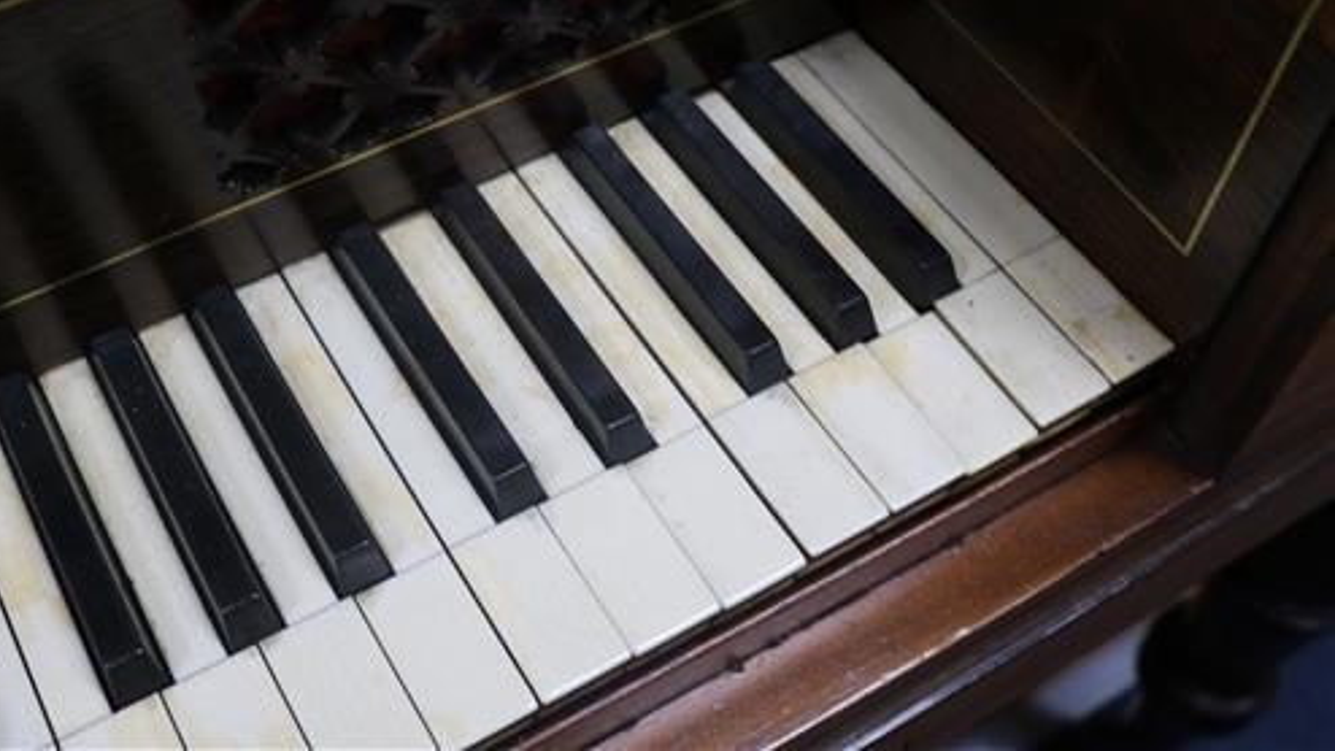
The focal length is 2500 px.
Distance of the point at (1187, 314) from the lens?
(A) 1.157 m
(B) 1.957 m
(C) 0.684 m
C
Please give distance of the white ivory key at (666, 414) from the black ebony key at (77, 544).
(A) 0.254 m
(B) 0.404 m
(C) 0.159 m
C
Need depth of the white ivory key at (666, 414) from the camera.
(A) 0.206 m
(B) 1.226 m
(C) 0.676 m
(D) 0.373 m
C
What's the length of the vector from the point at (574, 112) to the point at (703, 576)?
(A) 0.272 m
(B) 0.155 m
B
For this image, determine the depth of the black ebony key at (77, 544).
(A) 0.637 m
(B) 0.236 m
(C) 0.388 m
A
